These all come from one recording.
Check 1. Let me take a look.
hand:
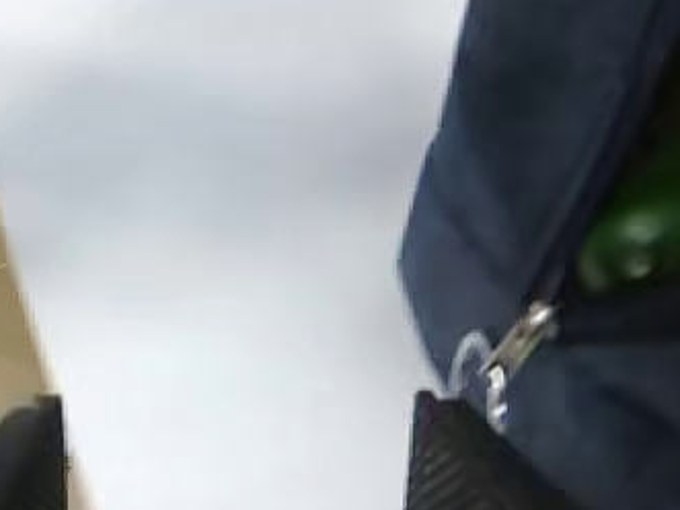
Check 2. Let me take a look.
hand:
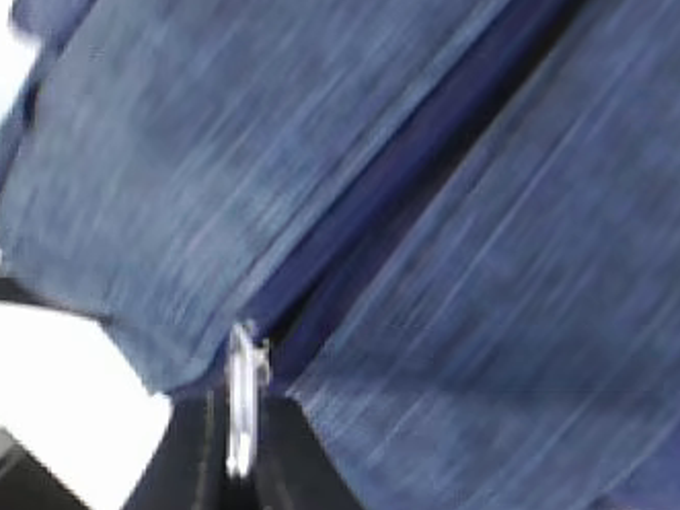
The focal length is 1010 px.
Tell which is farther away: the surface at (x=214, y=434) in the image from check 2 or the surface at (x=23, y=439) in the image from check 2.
The surface at (x=23, y=439) in the image from check 2.
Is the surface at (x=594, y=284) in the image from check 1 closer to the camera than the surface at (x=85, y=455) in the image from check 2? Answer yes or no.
Yes.
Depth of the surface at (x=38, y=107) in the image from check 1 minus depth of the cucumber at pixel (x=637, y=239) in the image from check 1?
149 mm.
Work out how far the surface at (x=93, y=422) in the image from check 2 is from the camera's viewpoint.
350 mm.
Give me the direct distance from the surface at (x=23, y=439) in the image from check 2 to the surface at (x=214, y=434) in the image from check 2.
271 mm.
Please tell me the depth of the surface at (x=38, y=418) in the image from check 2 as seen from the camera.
352 mm.
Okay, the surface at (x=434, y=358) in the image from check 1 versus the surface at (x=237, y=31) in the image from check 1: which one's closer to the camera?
The surface at (x=434, y=358) in the image from check 1.
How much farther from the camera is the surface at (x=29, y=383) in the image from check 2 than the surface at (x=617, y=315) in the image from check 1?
170 mm.
